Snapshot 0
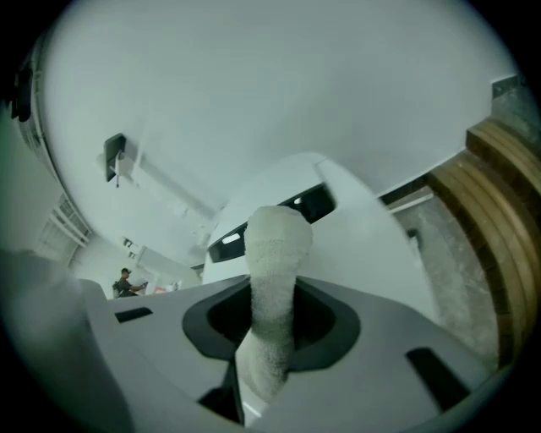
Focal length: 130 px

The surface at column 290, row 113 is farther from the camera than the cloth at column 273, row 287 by 8.6 inches.
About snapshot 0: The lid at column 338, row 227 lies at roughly 5.6 inches from the camera.
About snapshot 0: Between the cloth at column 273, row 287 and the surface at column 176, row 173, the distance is 24.0 inches.
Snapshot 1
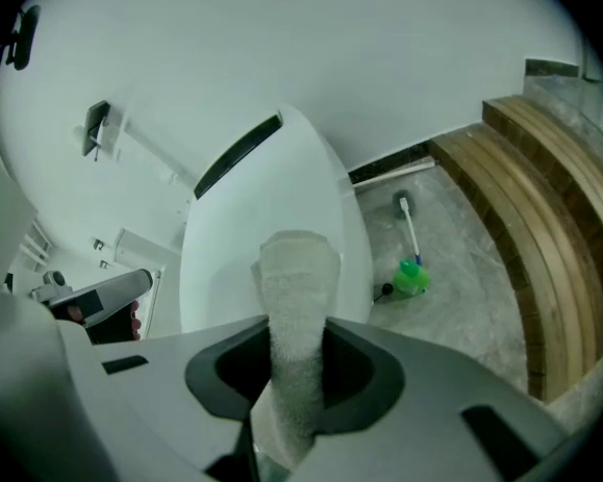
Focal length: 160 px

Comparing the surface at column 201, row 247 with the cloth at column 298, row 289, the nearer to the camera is the cloth at column 298, row 289.
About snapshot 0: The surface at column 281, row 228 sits 3.7 inches from the camera.
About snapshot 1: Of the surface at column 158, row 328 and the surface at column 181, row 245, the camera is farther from the surface at column 181, row 245.
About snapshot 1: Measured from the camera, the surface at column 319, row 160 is 7.4 inches away.
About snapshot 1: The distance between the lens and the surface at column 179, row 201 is 30.4 inches.
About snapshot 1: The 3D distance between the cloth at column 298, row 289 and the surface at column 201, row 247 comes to 10.9 inches.
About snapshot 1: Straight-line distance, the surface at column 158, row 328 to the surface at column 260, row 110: 45.8 inches.
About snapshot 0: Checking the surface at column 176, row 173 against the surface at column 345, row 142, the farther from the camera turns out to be the surface at column 176, row 173.
